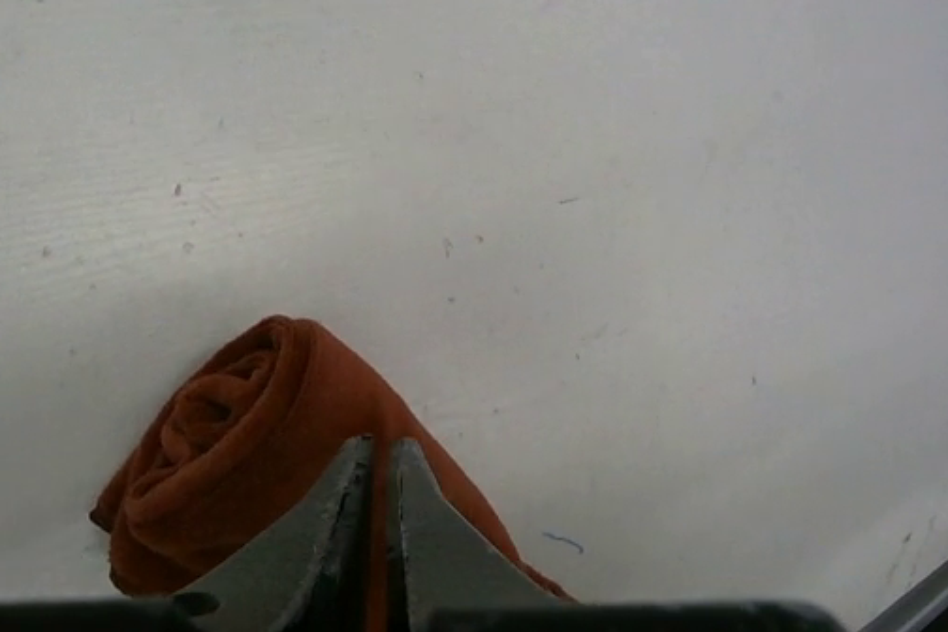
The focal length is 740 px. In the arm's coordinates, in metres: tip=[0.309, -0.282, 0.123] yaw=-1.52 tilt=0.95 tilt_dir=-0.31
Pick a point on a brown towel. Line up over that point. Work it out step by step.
Brown towel: at (237, 446)
Spot straight below the gripper: (288, 416)
Offset right in the image ≈ -0.014 m
Offset up in the image ≈ -0.008 m
Image right, in the arm's axes = (cos(yaw), sin(yaw)) = (cos(-1.52), sin(-1.52)) = (0.051, -0.999)
Image up, in the arm's axes = (-sin(yaw), cos(yaw)) = (0.999, 0.051)
Move = offset right × image right + offset up × image up = -0.014 × (0.051, -0.999) + (-0.008) × (0.999, 0.051) = (-0.009, 0.014) m
New position = tip + move = (0.309, -0.282) + (-0.009, 0.014) = (0.300, -0.268) m
Distance to move = √((-0.009)² + 0.014²) = 0.017 m
Lined up before moving (within 0.02 m)? 0.017 < 0.02, so yes
